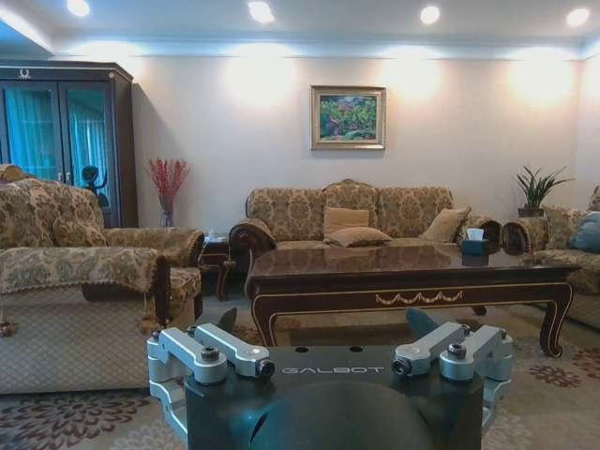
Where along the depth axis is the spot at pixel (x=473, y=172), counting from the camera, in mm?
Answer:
Somewhere near 4015 millimeters.
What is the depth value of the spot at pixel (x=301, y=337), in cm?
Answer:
Its depth is about 228.8 centimeters.
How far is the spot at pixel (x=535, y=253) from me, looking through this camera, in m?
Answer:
Estimated at 2.717 meters.
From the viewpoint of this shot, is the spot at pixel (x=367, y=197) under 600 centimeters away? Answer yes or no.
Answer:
yes
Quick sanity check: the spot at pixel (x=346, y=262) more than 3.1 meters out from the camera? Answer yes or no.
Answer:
no
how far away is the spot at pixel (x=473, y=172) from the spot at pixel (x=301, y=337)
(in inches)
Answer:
Close to 112.8 inches.
